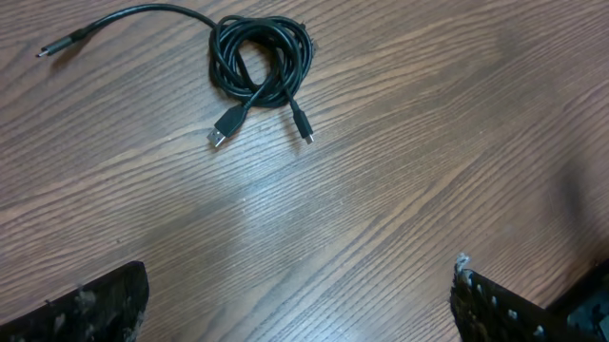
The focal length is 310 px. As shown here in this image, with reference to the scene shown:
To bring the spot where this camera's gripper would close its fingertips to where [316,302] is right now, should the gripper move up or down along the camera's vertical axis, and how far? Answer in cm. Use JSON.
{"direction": "down", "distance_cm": 9.6}

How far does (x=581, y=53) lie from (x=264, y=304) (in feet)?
1.698

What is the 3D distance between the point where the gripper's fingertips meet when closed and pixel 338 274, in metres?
0.230

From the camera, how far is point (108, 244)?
0.868 ft

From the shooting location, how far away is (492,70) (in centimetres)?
37.7

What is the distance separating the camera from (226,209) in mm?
290

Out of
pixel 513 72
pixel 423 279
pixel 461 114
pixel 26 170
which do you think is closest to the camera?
pixel 26 170

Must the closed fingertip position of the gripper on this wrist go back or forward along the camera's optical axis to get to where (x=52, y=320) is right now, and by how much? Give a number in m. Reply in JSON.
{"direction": "back", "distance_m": 0.035}

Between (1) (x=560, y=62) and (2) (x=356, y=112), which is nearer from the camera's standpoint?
(2) (x=356, y=112)

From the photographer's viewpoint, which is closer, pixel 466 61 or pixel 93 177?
pixel 93 177

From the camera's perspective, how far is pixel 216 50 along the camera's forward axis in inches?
10.45

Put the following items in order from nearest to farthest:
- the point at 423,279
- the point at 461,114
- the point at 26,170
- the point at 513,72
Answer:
the point at 26,170
the point at 423,279
the point at 461,114
the point at 513,72

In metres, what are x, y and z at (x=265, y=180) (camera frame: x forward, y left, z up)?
(0.301, 0.038, -0.008)

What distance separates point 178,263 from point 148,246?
0.030 meters

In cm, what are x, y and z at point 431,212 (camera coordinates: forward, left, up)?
(34.2, -14.0, -4.5)

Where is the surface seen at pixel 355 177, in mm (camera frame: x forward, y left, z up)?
(324, -52, -6)

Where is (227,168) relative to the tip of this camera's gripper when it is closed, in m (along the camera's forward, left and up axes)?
(0.198, 0.073, 0.036)

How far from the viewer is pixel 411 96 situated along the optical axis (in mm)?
347

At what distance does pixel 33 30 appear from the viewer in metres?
0.263

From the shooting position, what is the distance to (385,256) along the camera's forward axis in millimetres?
325

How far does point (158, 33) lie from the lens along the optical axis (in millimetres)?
287

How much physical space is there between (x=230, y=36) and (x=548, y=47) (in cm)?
40.9

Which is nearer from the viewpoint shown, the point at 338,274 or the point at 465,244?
the point at 338,274

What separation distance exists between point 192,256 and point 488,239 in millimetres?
325

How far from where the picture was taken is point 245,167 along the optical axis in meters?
0.298

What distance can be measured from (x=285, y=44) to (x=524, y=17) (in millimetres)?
335

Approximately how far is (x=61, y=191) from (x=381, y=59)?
0.333m
